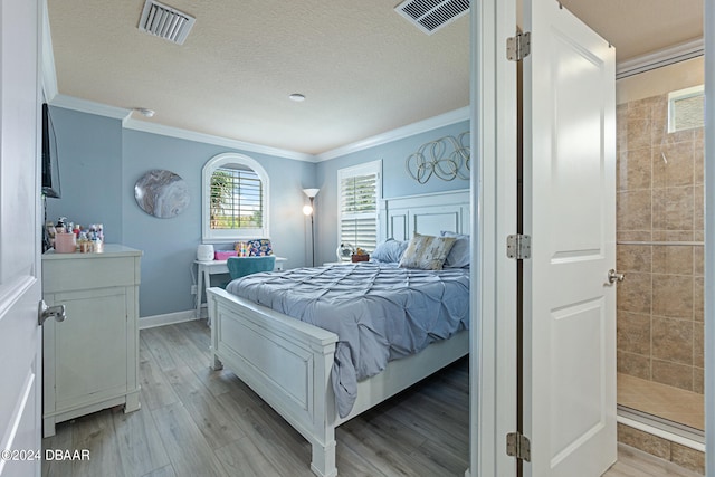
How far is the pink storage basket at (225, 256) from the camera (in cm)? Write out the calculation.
Opposite edges: (214, 255), (237, 255)
Actual size ≈ 31.4 cm
Size in the image = 237 - 214 = 23 px
Focal length ≈ 340 px
Distance from the camera = focal length × actual size / size in the image = 340 × 31.4 / 23 = 464.2 cm
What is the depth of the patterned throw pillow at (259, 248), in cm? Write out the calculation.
Opposite edges: (246, 248), (272, 247)
Actual size ≈ 37.9 cm
Size in the image = √((272 - 246)² + (248 - 247)²) = 26 px
Distance from the camera = focal length × actual size / size in the image = 340 × 37.9 / 26 = 495.6 cm
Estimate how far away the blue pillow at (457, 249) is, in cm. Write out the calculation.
Opposite edges: (454, 232), (454, 268)
Actual size ≈ 34.2 cm
Size in the image = 268 - 232 = 36 px
Distance from the camera = focal length × actual size / size in the image = 340 × 34.2 / 36 = 323.0 cm
